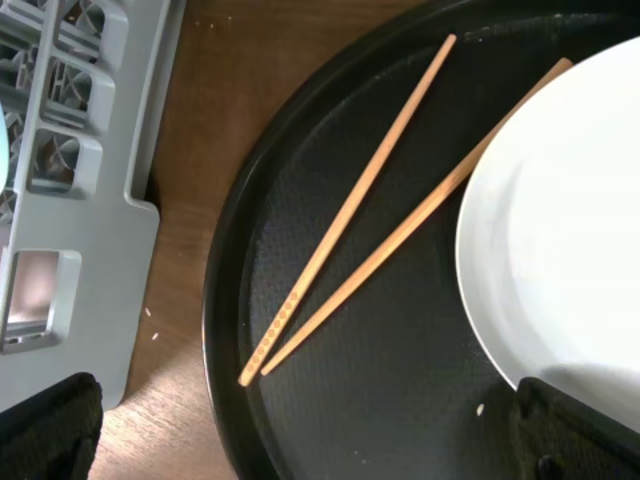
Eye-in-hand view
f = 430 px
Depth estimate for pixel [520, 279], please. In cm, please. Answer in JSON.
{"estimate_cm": 22.2}
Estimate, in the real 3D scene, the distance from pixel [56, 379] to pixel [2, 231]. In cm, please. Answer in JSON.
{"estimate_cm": 10.1}
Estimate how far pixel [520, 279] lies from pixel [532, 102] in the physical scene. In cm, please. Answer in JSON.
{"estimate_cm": 8.6}
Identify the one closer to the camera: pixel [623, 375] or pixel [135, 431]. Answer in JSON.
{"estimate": "pixel [623, 375]"}
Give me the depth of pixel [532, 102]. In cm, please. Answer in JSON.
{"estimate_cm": 20.3}
